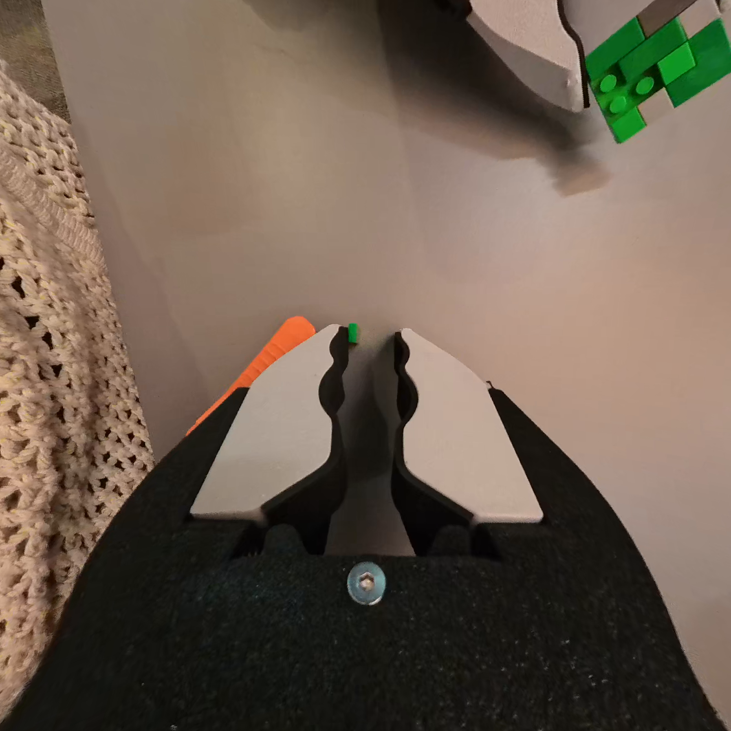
- Need depth of the point at (204, 487) from the camera. [m]
- 0.068 metres
- Is the point at (331, 399) less than 0.07 metres from the camera?
- No
- How far off is the point at (298, 382) from whoever took this picture (m)?
- 0.096 metres
- depth from camera for the point at (250, 613)
[m]
- 0.047 metres
- which is deeper the point at (382, 418) or the point at (407, 380)
- The point at (382, 418)
- Tell me the distance from the viewpoint to the point at (258, 30). [m]
- 0.146 metres
